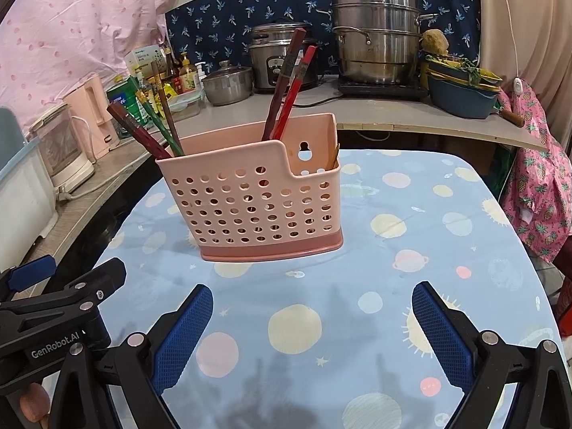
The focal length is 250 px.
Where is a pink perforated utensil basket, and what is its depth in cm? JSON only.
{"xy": [243, 204], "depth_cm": 24.4}
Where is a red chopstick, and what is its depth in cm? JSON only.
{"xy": [301, 70], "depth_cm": 21.4}
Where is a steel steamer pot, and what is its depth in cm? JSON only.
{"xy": [375, 20], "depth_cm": 51.3}
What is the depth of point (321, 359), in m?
0.200
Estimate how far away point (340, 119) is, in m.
0.548
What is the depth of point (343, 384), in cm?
17.9
